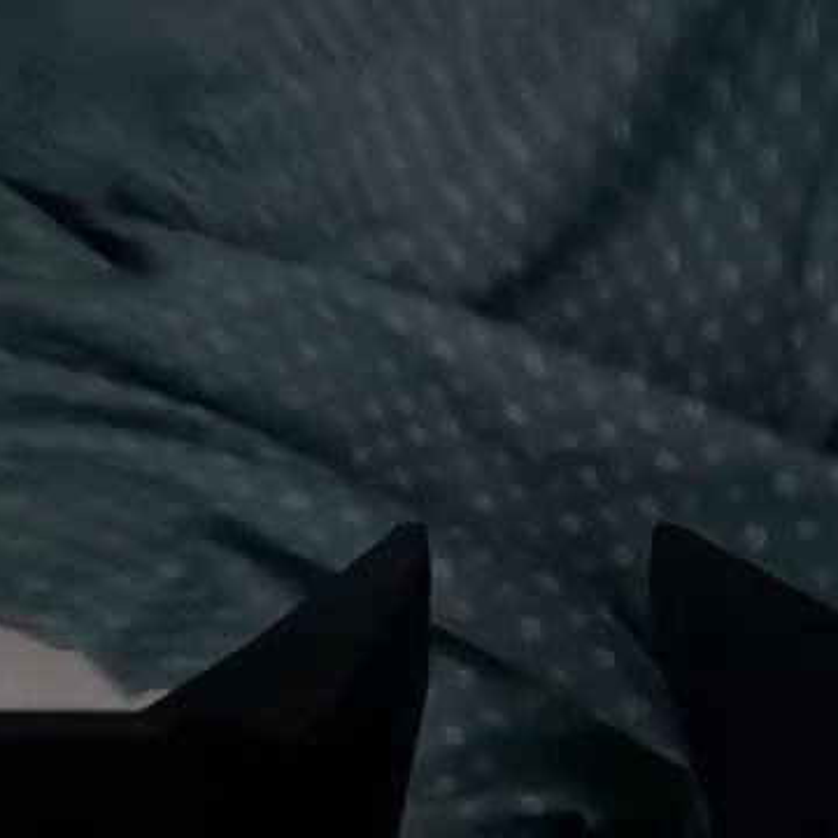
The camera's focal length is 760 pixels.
Along the approach axis, how far is the cloth located at (597, 268) ahead of the jaws? No need to be exact. Don't use digits.

Nine centimetres

What lateral offset separates the cloth located at (597, 268) from the gripper's fingertips? No need to be exact. Don't use digits.

Right by two centimetres

Vertically, in the gripper's view, how far is the cloth located at (597, 268) from the jaws' center line? No need to be exact. Don't use digits.

Up by three centimetres

